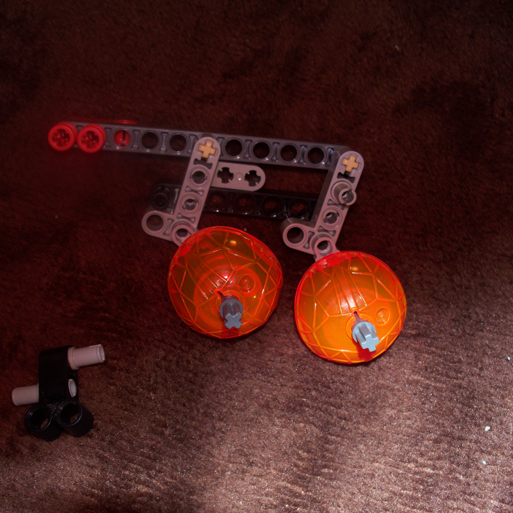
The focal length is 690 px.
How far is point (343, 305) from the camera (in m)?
0.178
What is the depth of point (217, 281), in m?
0.174
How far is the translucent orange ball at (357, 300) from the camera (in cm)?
19.2
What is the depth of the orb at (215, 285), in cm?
18.8
